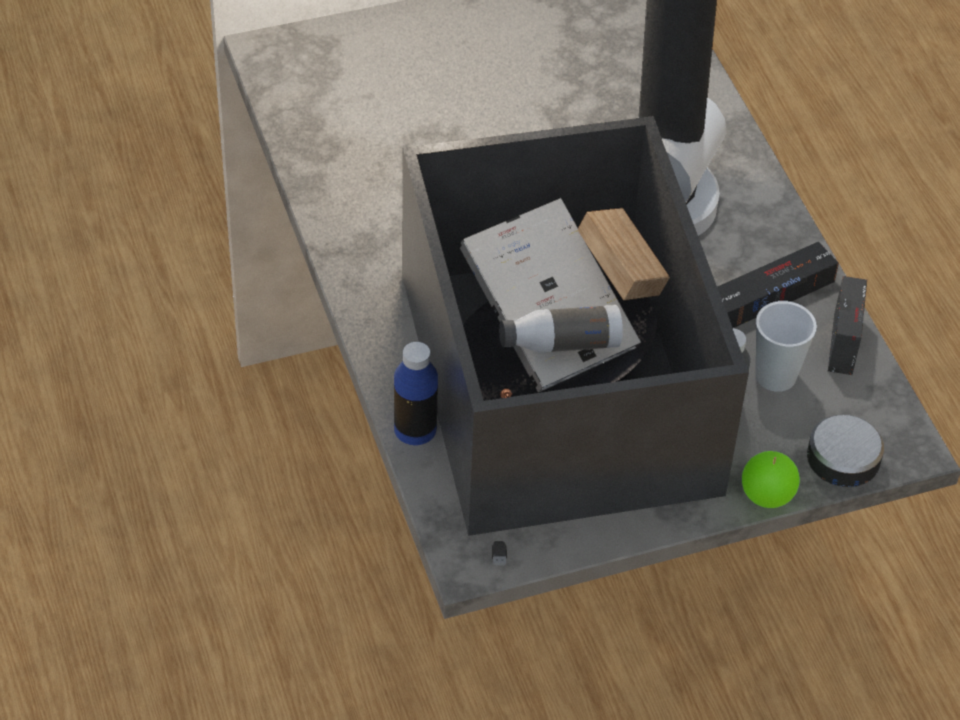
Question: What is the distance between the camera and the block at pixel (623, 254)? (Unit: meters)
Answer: 2.58 metres.

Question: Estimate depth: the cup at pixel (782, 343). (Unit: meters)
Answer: 2.70 metres.

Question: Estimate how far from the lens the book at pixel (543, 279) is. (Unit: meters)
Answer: 2.60 metres.

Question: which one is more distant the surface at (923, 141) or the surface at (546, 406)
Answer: The surface at (923, 141).

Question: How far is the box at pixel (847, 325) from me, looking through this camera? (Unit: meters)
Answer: 2.67 metres.

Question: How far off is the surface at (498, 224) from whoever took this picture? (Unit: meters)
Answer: 2.74 metres.

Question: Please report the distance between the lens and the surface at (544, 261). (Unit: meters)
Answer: 2.61 metres.

